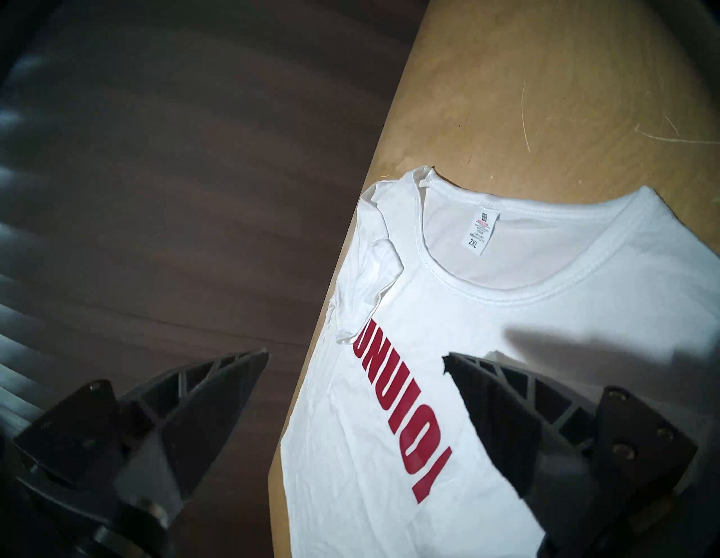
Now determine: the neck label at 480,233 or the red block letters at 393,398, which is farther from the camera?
the red block letters
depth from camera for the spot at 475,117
~234 mm
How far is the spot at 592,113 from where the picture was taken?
~131 mm
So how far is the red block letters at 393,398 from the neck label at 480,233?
~175 mm
